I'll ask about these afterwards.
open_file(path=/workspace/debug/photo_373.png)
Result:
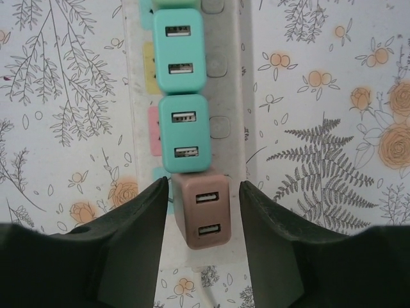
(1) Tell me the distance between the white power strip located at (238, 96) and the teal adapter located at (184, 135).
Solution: 6.4 cm
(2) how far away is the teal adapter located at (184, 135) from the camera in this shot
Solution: 12.8 cm
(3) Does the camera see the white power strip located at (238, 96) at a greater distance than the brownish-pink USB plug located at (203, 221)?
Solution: yes
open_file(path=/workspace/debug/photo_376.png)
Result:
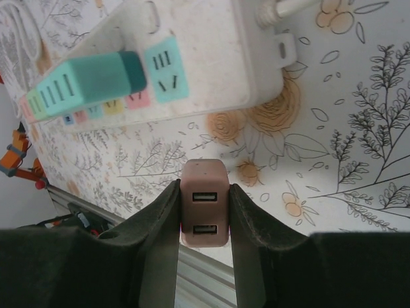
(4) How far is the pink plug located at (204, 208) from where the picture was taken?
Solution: 13.1 cm
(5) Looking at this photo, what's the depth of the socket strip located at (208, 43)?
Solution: 12.7 cm
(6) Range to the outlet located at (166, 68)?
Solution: 15.5 cm
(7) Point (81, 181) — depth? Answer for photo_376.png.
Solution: 48.5 cm
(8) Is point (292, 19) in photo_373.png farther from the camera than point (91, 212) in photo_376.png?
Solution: no
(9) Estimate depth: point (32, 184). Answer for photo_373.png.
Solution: 19.9 cm
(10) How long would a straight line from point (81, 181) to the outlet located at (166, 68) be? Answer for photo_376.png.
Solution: 40.4 cm
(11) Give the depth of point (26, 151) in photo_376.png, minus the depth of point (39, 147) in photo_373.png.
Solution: 53.7 cm
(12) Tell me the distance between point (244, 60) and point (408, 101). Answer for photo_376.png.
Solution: 7.1 cm
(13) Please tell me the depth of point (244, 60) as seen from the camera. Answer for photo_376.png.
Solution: 11.8 cm
